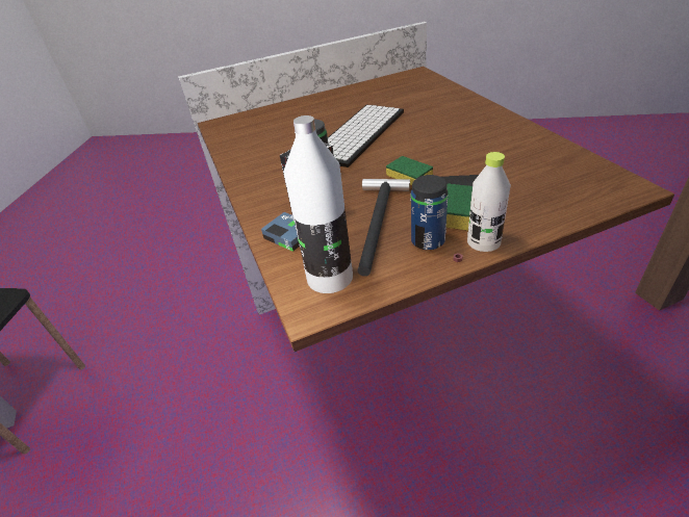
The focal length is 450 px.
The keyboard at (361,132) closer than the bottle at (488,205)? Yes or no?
No
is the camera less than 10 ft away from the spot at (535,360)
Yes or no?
Yes
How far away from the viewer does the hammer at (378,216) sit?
3.1 ft
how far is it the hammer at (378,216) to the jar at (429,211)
0.5 ft
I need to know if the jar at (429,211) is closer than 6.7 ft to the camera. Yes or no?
Yes
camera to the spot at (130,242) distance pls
8.7 ft
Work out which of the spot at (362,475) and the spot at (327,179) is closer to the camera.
The spot at (327,179)
